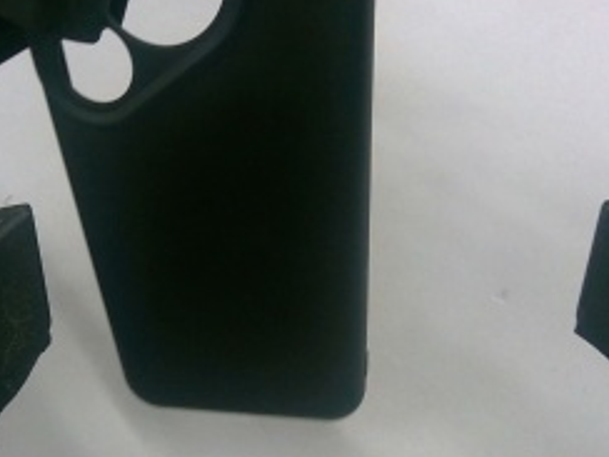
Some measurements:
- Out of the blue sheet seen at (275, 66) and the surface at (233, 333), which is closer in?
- This image doesn't seem to have a blue sheet in it.
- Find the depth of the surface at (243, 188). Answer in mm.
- Roughly 134 mm from the viewpoint.
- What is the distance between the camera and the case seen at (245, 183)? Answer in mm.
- I'd estimate 134 mm.
